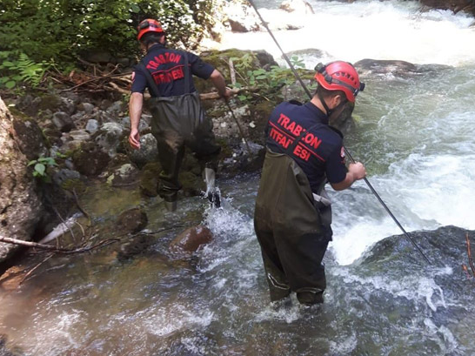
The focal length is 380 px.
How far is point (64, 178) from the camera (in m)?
5.211
